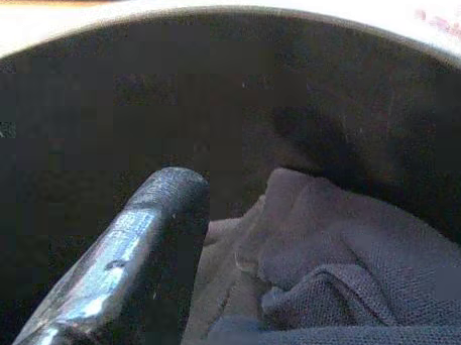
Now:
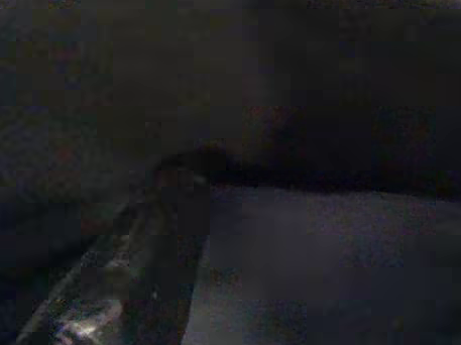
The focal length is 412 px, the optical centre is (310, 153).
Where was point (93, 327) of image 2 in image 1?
on the gripper
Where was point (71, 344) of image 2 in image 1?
on the gripper
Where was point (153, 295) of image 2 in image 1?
on the gripper
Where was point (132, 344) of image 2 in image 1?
on the gripper
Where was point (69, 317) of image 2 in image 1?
on the gripper
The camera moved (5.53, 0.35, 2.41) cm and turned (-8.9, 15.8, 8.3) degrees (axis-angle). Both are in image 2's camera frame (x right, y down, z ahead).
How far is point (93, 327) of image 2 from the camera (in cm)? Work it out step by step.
Match in image 1: it moves with the camera, so can't triangulate
Estimated depth ≈ 5.6 cm
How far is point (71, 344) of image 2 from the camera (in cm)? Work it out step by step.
Match in image 1: it moves with the camera, so can't triangulate
Estimated depth ≈ 5.4 cm
